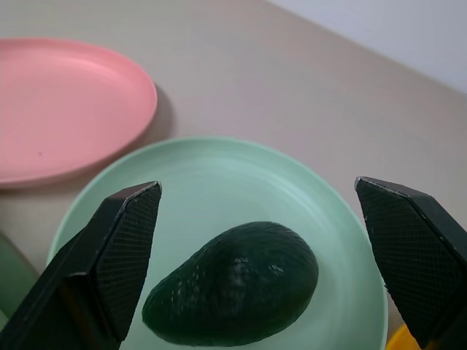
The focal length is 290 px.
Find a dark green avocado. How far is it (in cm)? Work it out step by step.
Pixel: (233, 292)
Opposite edges: (198, 250), (269, 336)
Size in the image = √((269 - 198)² + (336 - 250)²) = 112 px
Real size ≈ 5.1 cm
Depth = focal length · real size / size in the image = 290 · 5.1 / 112 = 13.2 cm
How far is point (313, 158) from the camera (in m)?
0.275
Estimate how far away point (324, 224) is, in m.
0.211
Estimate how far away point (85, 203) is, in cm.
16.9
